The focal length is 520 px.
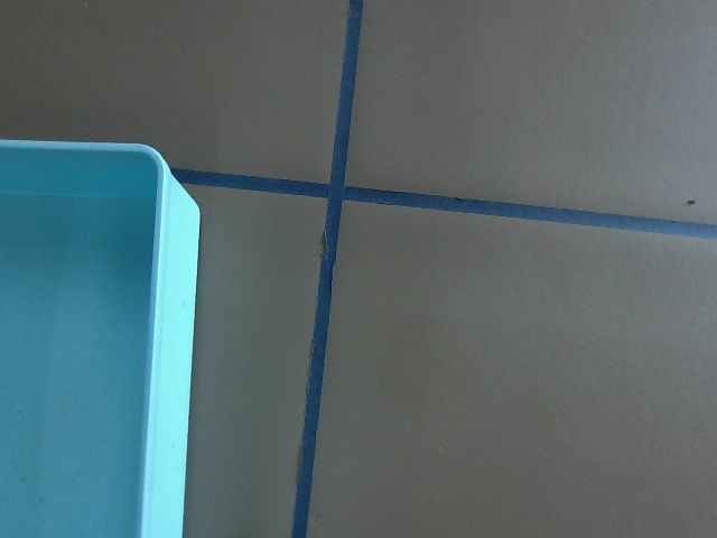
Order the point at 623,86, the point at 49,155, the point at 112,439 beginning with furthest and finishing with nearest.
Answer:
1. the point at 623,86
2. the point at 112,439
3. the point at 49,155

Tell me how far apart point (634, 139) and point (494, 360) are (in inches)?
7.59

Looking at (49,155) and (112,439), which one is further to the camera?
(112,439)

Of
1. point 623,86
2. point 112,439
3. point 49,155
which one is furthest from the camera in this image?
point 623,86

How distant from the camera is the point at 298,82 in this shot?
0.375m

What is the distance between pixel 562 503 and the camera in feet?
1.204

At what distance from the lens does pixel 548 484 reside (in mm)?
367

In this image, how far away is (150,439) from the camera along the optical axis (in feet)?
0.861

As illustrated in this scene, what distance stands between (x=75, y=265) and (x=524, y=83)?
1.136 feet

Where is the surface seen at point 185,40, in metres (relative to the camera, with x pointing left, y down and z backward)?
(0.126, -0.164, -0.374)

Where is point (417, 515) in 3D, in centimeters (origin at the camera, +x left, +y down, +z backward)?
(-4.0, 17.4, -36.4)

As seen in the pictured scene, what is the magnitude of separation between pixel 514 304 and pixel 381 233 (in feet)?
0.356

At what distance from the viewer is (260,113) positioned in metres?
0.373

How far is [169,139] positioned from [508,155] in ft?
0.801

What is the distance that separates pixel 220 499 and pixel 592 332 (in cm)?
28.8

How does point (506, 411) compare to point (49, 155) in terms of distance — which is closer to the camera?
point (49, 155)

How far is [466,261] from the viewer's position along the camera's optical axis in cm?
37.3

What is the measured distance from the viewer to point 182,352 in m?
0.327

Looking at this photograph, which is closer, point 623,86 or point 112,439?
point 112,439

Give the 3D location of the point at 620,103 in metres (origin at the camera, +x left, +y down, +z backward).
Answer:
(-0.192, -0.121, -0.382)

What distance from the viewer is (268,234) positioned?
0.369 m

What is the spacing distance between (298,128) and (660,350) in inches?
12.08

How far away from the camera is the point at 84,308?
0.359 metres
